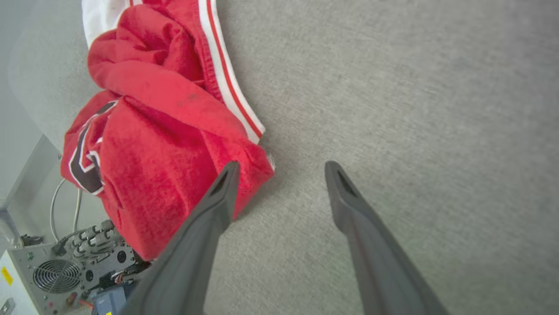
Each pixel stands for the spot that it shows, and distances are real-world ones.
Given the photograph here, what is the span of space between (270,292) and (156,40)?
21.0 cm

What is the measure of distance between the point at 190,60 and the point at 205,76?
0.02 meters

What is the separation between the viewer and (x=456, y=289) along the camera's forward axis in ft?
0.39

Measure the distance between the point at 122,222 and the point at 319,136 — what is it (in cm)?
14.1

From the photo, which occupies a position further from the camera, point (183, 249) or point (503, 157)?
point (503, 157)

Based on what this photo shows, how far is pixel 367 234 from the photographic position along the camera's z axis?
0.07 metres

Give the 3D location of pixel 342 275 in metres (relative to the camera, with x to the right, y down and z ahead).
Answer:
(0.042, 0.078, 0.138)

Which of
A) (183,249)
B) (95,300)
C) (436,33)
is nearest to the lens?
(183,249)

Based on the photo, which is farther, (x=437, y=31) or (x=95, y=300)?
(x=95, y=300)

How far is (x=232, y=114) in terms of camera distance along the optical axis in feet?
0.41

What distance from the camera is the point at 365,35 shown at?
155mm

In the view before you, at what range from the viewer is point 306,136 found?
6.05 inches

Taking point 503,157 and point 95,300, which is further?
point 95,300

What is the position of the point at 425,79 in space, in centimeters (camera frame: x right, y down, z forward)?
(9.7, -4.9, 13.8)

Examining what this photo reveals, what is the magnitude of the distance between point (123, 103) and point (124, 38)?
0.252 ft

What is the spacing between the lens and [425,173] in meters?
0.13

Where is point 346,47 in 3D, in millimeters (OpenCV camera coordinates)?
(50, -80, 157)

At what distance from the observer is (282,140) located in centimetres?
15.9

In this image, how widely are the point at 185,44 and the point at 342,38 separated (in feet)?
0.38

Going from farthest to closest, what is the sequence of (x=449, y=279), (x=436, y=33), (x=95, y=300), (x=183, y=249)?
(x=95, y=300) > (x=436, y=33) > (x=449, y=279) > (x=183, y=249)

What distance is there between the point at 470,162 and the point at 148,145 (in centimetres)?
19.2

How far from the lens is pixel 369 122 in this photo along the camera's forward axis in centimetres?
14.3

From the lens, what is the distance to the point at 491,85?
0.13 m
